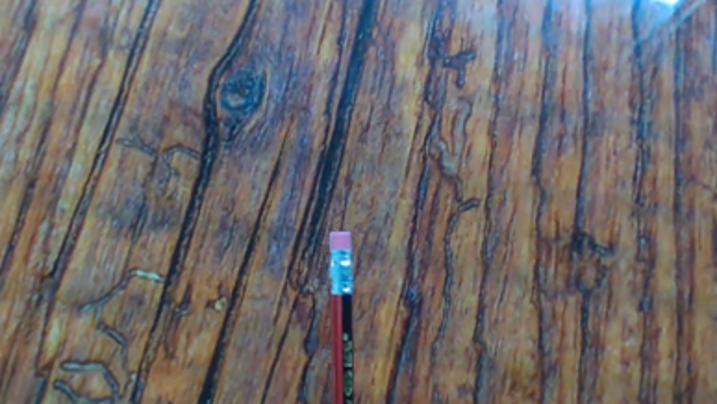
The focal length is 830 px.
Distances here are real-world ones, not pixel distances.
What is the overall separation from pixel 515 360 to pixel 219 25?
0.660ft

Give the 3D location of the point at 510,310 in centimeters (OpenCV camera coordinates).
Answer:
(6.7, 4.8, 36.6)

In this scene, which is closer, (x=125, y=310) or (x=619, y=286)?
(x=125, y=310)

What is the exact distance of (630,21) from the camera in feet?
1.347

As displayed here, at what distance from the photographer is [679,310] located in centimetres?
37.4

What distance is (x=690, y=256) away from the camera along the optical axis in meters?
0.381

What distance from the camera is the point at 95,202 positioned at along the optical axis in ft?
1.175

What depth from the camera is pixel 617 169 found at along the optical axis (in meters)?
0.389

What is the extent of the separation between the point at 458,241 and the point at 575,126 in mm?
80

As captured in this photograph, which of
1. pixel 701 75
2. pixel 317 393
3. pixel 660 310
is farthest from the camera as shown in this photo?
pixel 701 75

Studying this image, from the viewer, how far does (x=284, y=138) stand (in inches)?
14.77

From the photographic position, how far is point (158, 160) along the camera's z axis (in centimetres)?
36.6

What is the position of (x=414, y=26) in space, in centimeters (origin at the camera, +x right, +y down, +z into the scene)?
(2.6, -8.3, 39.7)

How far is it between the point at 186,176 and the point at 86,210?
4.4 centimetres

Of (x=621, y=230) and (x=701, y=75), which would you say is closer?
(x=621, y=230)

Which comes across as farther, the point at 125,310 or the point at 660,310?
the point at 660,310

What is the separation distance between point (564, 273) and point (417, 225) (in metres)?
0.069

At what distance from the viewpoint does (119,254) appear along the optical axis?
1.158ft

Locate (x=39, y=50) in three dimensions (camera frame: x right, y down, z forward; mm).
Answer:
(-141, -67, 373)

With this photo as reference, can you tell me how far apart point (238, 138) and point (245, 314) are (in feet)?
0.258

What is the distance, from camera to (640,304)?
37.3 centimetres

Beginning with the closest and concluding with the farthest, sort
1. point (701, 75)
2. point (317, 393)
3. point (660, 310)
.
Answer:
point (317, 393) < point (660, 310) < point (701, 75)

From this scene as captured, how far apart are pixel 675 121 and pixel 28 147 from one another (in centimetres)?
29.5
